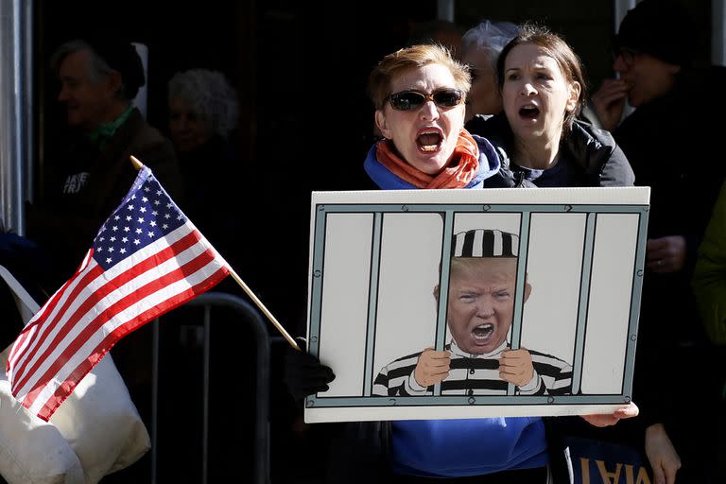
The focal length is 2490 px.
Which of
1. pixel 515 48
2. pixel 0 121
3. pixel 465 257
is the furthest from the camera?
pixel 0 121

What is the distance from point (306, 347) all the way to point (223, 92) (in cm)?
686

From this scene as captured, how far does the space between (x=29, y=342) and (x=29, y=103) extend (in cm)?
361

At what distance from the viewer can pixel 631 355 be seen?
271 inches

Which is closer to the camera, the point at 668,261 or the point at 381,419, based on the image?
the point at 381,419

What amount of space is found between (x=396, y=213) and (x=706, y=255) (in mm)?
2775

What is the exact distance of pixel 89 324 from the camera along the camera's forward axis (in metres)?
7.39

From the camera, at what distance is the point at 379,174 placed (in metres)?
7.23

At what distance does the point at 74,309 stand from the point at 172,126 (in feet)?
19.9

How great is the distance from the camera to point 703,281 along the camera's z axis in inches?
363

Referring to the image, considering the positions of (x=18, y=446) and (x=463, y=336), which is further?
(x=18, y=446)

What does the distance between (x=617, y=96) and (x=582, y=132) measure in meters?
3.16

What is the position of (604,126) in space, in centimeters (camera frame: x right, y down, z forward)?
(101, -49, 1047)

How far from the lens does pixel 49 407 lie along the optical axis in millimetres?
7535

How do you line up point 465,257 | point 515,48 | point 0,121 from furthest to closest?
point 0,121
point 515,48
point 465,257

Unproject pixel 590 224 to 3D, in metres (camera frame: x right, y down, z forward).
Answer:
(0.61, -0.05, 6.73)

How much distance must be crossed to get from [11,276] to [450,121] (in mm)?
2448

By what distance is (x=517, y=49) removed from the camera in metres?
8.09

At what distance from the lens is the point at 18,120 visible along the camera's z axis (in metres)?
10.9

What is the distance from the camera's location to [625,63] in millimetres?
10828

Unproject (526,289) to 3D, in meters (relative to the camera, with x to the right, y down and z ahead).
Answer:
(0.44, 0.13, 6.77)

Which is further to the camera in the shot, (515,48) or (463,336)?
(515,48)

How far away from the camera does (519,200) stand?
664 centimetres
